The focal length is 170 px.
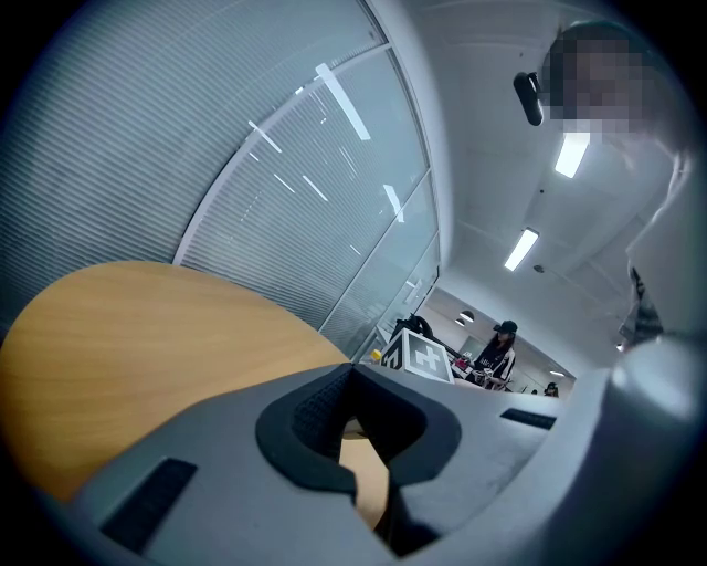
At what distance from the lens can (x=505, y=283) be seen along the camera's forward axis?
317.0cm

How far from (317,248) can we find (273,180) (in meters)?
0.453

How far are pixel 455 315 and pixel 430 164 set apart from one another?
393.9 cm

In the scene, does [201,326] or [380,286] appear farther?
[380,286]

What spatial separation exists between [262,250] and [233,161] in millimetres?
412

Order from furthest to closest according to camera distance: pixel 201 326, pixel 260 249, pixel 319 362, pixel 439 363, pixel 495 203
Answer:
pixel 495 203 → pixel 260 249 → pixel 319 362 → pixel 201 326 → pixel 439 363

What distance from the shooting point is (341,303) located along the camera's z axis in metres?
1.444

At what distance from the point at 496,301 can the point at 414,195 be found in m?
3.556

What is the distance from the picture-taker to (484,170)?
1833 mm

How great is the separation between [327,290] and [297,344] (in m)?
0.653

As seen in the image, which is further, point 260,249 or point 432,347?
point 260,249

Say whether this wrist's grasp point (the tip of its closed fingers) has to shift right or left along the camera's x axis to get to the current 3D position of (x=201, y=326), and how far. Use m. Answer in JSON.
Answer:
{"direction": "left", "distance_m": 0.412}

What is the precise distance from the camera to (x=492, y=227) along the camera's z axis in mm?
2602

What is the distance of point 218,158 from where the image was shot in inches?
16.61

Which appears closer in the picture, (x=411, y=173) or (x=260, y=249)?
(x=260, y=249)

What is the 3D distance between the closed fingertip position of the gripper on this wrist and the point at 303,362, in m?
0.503

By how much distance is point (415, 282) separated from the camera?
8.538 feet

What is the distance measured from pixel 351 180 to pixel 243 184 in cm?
60.0

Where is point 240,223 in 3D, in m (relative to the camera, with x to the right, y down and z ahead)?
(-0.486, -0.260, 0.619)

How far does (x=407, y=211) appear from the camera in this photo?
4.781 ft

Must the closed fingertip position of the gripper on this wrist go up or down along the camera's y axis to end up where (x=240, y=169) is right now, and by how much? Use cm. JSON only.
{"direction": "up", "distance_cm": 50.3}

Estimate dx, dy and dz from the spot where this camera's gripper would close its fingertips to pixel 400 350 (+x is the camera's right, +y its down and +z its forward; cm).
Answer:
(4.5, 2.2, 6.7)

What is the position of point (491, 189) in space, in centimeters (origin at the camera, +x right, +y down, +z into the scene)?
(221.3, -151.7, 201.6)

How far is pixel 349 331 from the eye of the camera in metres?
1.813

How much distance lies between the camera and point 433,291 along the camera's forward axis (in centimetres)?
405.0

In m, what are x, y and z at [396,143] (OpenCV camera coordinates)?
(0.302, -0.992, 0.951)

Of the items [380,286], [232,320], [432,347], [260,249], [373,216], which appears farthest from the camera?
[380,286]
